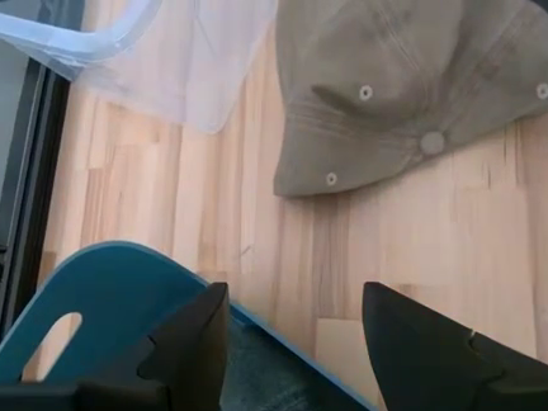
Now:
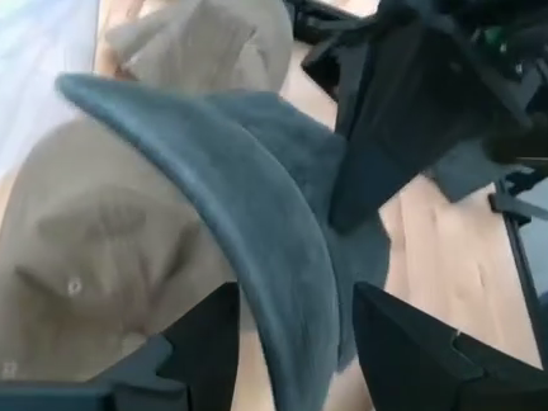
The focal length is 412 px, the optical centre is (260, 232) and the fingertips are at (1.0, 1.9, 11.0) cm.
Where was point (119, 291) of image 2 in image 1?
[406, 88]
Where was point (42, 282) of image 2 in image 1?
[338, 94]
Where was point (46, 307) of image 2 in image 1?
[346, 120]
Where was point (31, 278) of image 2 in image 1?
[327, 93]
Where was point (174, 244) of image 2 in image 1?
[454, 16]
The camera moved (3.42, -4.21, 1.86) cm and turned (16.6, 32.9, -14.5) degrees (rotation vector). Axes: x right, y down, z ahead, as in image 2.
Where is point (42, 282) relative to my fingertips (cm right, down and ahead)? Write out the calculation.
Match in image 1: (338, 94)
Lens distortion: small
With the camera's turn undone = (338, 94) rotated by (-16.6, -32.9, 14.5) degrees = (113, 210)
Parallax in y = 210 - 282 = -72 px
Pixels from centre = 210 - 232 = -22 px
Depth = (focal length * move down - pixels from centre * move ahead) / parallax = (412 * (-4.21) - (-22) * 1.86) / (-72) = (-1734.52 - (-40.92)) / (-72) = -1693.6 / (-72) = 23.5 cm
Right of the camera: about -12.6 cm
Down from the camera: about 2.8 cm
Offset = (right, down, depth) - fingertips = (-12.6, 2.8, 23.5) - (1.0, 1.9, 11.0) = (-13.6, 0.9, 12.5) cm
Between the fingers? no
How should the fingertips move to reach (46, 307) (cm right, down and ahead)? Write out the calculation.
Match in image 1: (346, 120)
Lens distortion: small
With the camera's turn undone = (346, 120) rotated by (-16.6, -32.9, 14.5) degrees = (114, 236)
Parallax in y = 236 - 307 = -71 px
Pixels from centre = 236 - 232 = 4 px
Depth = (focal length * move down - pixels from centre * move ahead) / parallax = (412 * (-4.21) - 4 * 1.86) / (-71) = (-1734.52 - 7.44) / (-71) = -1741.96 / (-71) = 24.5 cm
Right of the camera: about -12.9 cm
Down from the camera: about 4.5 cm
Offset = (right, down, depth) - fingertips = (-12.9, 4.5, 24.5) - (1.0, 1.9, 11.0) = (-13.9, 2.6, 13.5) cm
Between the fingers? no
